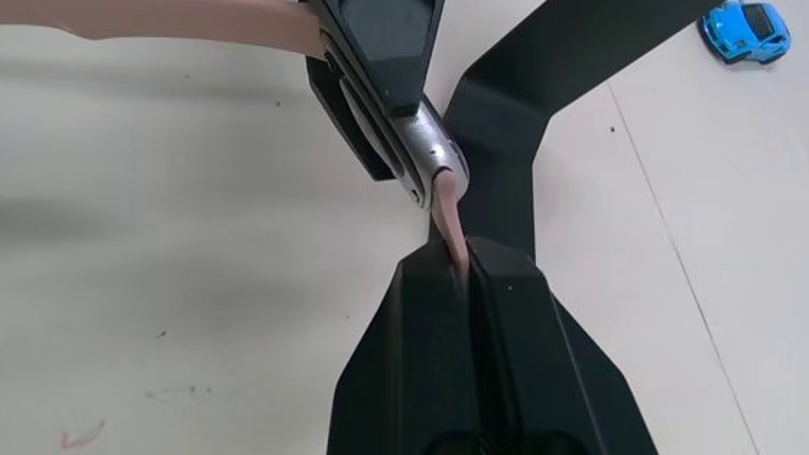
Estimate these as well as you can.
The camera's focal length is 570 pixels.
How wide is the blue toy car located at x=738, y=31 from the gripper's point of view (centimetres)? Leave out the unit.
4.3
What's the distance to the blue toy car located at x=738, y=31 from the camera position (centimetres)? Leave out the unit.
41.8
